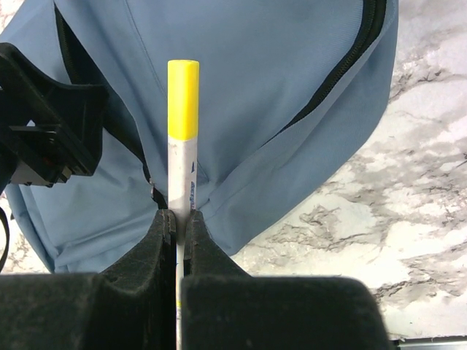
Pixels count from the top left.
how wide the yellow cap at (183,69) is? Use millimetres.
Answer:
12 millimetres
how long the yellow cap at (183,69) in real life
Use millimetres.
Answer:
30 millimetres
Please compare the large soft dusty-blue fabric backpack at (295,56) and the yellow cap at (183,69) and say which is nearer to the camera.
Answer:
the yellow cap
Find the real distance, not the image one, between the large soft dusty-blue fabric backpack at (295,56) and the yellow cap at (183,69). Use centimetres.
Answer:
16.1 centimetres
